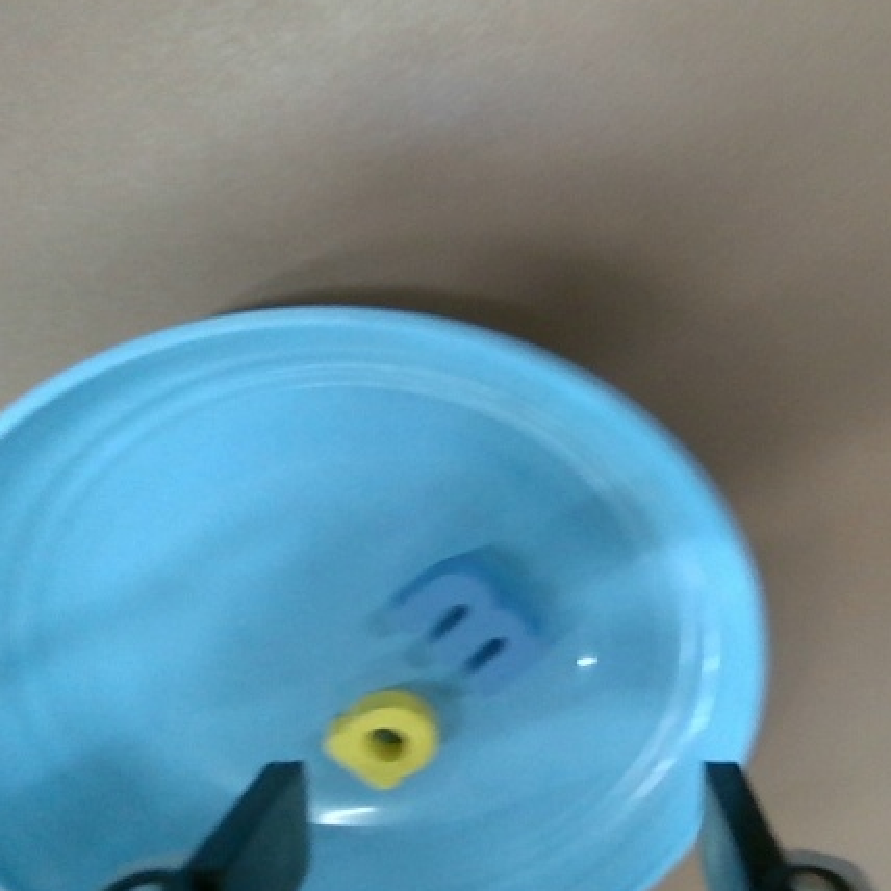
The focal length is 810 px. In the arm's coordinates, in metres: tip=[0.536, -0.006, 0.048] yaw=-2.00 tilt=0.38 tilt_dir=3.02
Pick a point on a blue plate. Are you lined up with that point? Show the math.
Blue plate: at (155, 581)
Where the gripper would land: (492, 654)
Error right in the image ≈ -0.076 m
Error up in the image ≈ 0.028 m
Image right, in the arm's axes = (cos(yaw), sin(yaw)) = (cos(-2.00), sin(-2.00)) = (-0.416, -0.909)
Image up, in the arm's axes = (-sin(yaw), cos(yaw)) = (0.909, -0.416)
Move = error right × image right + error up × image up = -0.076 × (-0.416, -0.909) + 0.028 × (0.909, -0.416) = (0.057, 0.057) m
New position = tip + move = (0.536, -0.006) + (0.057, 0.057) = (0.593, 0.051) m
Length of the move = √(0.057² + 0.057²) = 0.081 m
Lined up (within 0.02 m)? 0.081 ≥ 0.02, so no
